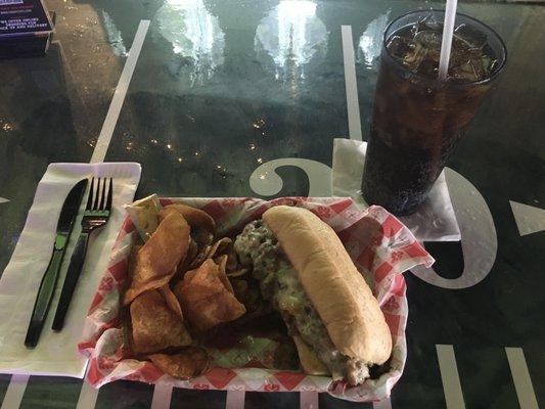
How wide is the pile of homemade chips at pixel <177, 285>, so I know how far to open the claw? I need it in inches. 3.9 in
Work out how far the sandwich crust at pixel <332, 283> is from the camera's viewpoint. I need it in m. 0.590 m
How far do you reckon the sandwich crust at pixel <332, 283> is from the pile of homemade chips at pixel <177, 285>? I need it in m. 0.141 m
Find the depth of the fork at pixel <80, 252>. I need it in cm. 69.5 cm
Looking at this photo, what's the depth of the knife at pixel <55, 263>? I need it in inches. 27.1 in
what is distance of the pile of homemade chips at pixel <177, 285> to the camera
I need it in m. 0.638 m
